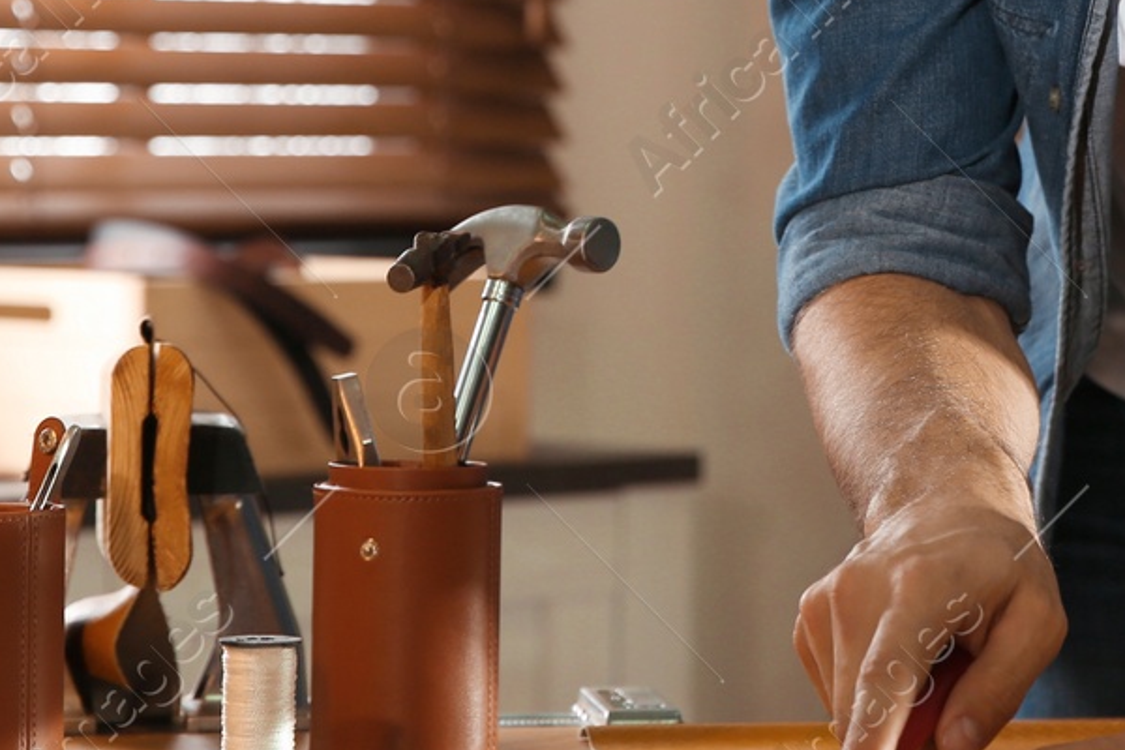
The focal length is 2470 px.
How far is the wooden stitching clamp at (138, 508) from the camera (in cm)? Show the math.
Edges: (153, 334), (114, 729)
Physical size parallel to the image plane ≈ 16.4 cm
Apparent size = √((153 - 114)² + (729 - 334)²) = 397 px
Distance = focal length · physical size / apparent size = 2470 · 16.4 / 397 = 102.0 cm
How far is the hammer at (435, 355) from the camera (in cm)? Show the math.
Edges: (449, 231), (423, 463)
Physical size parallel to the image plane ≈ 9.5 cm
Apparent size = √((449 - 423)² + (463 - 231)²) = 233 px
Distance = focal length · physical size / apparent size = 2470 · 9.5 / 233 = 100.7 cm
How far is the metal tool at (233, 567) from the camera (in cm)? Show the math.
Edges: (92, 417), (165, 725)
Physical size parallel to the image plane ≈ 13.5 cm
Apparent size = √((165 - 92)² + (725 - 417)²) = 317 px
Distance = focal length · physical size / apparent size = 2470 · 13.5 / 317 = 105.2 cm
